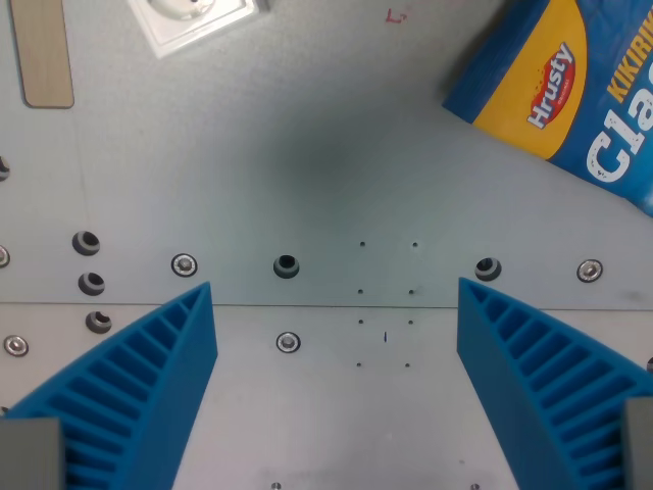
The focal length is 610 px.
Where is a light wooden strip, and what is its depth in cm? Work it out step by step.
Position in the image: (46, 56)
Endpoints: (18, 56), (67, 50)
Apparent size = sqrt((67 - 18)^2 + (56 - 50)^2) = 49 px
True size: about 3.9 cm
Depth = focal length * true size / apparent size = 610 * 3.9 / 49 = 48.6 cm
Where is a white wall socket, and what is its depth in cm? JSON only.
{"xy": [194, 21], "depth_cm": 46.5}
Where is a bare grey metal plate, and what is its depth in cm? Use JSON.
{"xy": [327, 162], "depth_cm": 52.4}
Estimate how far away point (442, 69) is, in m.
0.491
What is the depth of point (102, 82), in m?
0.488
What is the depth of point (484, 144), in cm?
52.1
